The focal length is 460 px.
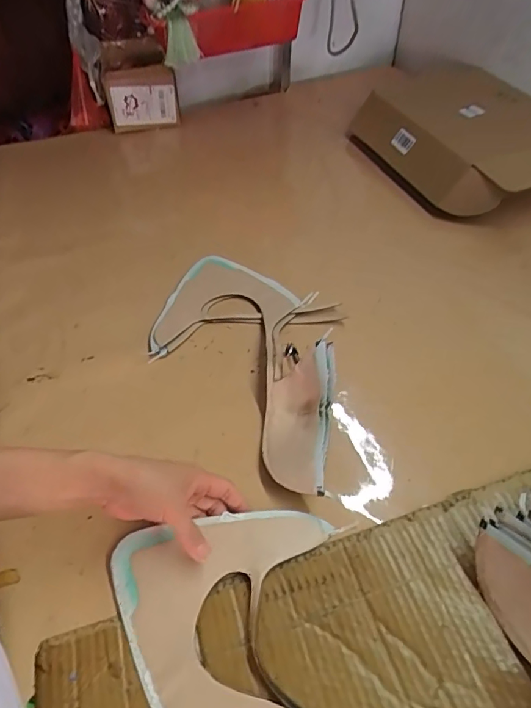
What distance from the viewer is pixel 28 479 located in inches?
14.42

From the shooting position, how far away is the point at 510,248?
78.4 centimetres

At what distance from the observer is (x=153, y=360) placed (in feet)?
1.960

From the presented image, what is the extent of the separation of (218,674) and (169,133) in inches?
39.99

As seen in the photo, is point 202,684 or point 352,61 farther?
point 352,61

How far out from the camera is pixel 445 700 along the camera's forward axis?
0.366m

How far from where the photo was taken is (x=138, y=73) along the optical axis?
3.095 ft

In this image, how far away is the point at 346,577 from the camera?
0.427m

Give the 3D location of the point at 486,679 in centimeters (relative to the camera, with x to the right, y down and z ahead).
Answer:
(17.9, 26.5, 37.4)

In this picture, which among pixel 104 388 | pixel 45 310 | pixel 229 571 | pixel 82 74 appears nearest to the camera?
pixel 229 571

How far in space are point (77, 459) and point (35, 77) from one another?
1096 mm

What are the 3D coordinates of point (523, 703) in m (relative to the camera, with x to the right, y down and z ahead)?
(0.204, 0.276, 0.363)

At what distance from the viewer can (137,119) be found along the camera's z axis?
1.003m

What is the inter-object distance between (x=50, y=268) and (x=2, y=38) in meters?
0.743

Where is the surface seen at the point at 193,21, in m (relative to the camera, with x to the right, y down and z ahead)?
(-0.131, -0.607, 0.839)

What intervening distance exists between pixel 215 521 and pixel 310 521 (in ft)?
0.305

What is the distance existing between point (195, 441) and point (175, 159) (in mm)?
730

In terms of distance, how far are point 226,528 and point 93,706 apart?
16.7cm

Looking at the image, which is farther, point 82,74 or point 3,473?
point 82,74

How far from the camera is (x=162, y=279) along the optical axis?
2.211 ft

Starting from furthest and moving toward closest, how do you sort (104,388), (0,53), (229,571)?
1. (0,53)
2. (104,388)
3. (229,571)

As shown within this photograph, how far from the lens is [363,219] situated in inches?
39.55

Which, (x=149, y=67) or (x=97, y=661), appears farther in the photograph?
(x=149, y=67)
